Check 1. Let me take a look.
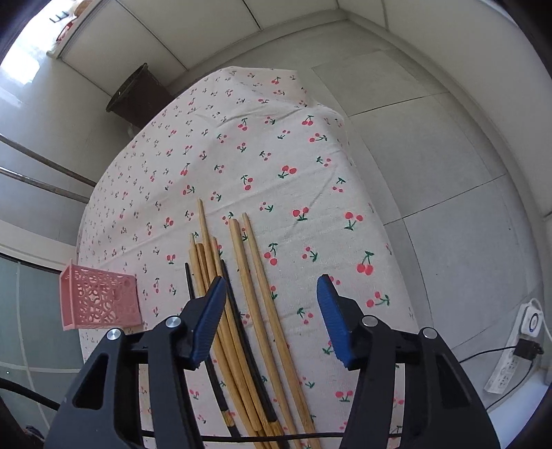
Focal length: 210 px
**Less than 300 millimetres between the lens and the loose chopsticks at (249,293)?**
yes

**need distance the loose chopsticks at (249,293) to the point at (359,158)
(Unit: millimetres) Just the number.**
407

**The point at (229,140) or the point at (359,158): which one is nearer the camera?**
point at (229,140)

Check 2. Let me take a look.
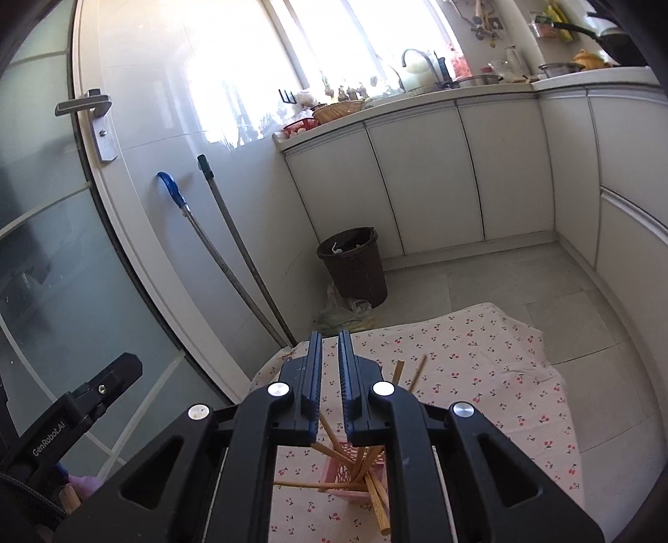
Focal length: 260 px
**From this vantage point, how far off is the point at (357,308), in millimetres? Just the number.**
1017

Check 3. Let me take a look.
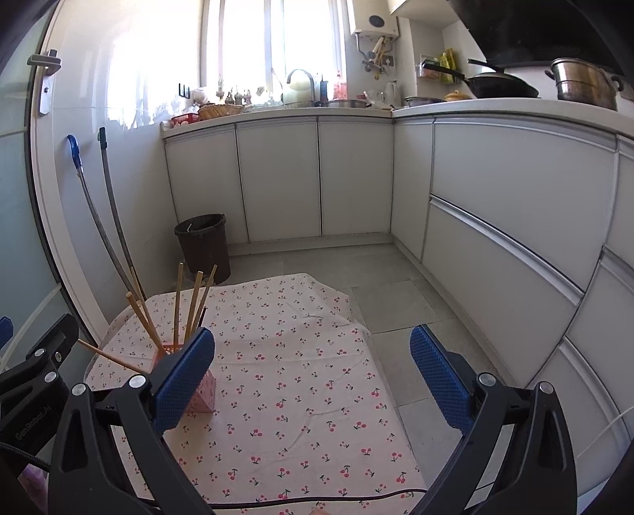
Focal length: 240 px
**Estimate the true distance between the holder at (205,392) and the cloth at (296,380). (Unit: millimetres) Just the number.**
153

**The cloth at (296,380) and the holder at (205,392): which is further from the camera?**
cloth

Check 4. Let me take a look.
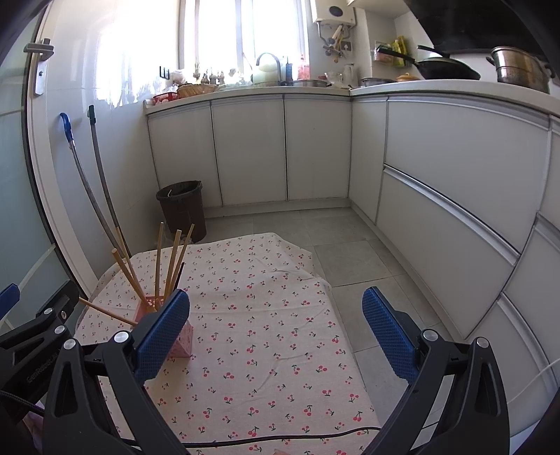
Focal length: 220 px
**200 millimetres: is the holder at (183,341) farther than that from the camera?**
yes

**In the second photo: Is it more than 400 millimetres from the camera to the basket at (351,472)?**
no

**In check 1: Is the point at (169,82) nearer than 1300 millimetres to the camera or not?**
yes

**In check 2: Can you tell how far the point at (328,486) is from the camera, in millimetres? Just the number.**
218

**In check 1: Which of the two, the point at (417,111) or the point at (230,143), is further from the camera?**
point at (417,111)

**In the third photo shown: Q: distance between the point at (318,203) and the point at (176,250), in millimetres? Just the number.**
806

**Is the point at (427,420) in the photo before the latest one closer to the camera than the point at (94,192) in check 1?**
no

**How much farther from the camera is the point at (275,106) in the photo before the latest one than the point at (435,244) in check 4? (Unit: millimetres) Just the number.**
857

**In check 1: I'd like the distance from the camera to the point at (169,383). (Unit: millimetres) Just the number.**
45

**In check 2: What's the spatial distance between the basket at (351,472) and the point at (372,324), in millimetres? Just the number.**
740

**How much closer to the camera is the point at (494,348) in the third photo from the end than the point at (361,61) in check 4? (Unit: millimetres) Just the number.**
796

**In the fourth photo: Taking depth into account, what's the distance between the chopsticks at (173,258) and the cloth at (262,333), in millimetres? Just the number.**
208

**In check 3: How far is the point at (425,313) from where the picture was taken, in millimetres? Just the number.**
880

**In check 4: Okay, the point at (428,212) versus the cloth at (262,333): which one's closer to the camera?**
cloth at (262,333)

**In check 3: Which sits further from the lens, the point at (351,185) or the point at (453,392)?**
point at (351,185)

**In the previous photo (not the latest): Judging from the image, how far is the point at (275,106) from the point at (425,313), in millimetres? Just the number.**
1575

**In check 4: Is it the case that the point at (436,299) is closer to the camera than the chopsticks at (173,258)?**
no

